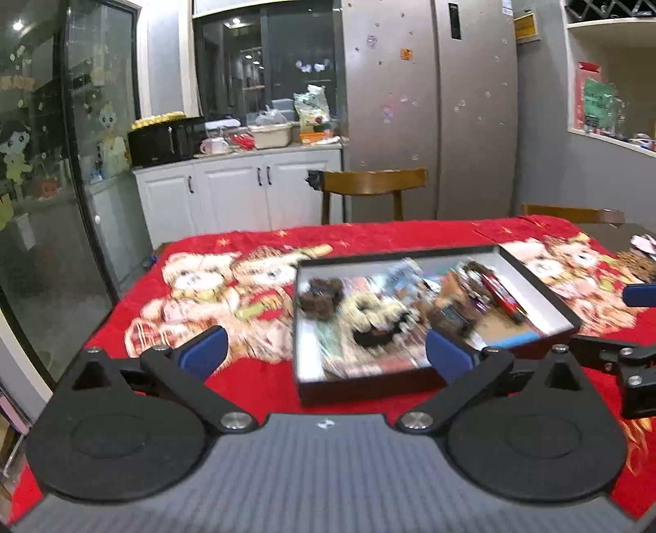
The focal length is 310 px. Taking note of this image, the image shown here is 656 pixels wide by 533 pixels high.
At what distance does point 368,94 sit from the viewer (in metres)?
1.233

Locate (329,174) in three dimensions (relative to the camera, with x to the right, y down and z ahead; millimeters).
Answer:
(4, -316, 1141)

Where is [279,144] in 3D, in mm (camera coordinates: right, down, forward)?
(-295, -683, 1755)

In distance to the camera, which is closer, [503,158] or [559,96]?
[559,96]

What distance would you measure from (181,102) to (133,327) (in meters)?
2.102

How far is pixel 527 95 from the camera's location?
1.192m

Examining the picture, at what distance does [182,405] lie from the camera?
66 millimetres

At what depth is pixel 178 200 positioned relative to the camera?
1778mm

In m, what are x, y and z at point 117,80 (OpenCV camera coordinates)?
(-1.466, -1.236, 1.487)

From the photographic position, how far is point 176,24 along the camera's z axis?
60.92 inches

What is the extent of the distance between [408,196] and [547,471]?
4.955 ft

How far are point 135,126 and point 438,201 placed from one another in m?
1.896

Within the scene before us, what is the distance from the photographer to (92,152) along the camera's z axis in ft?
4.513

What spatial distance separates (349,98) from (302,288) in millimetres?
1130

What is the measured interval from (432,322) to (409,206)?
1.260 m

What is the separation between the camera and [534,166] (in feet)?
4.201

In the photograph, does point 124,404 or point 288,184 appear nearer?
point 124,404

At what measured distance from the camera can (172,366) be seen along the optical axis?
3.12 inches

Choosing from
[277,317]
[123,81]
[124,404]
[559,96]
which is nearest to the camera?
[124,404]

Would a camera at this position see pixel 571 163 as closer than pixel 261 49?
Yes

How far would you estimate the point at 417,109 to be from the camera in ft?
4.145

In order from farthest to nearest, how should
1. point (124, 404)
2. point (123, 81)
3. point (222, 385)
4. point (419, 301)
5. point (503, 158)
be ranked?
point (123, 81) > point (503, 158) > point (419, 301) > point (222, 385) > point (124, 404)

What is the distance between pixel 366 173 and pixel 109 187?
1.663 m
